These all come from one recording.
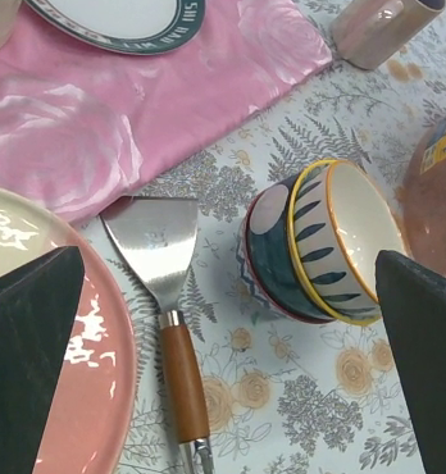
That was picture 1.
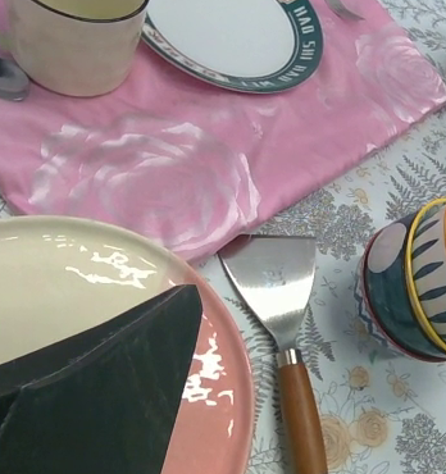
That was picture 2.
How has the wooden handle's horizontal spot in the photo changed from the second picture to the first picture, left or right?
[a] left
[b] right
[a] left
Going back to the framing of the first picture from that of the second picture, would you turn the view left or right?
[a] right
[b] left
[a] right
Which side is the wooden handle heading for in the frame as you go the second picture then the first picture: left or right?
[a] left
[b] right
[a] left
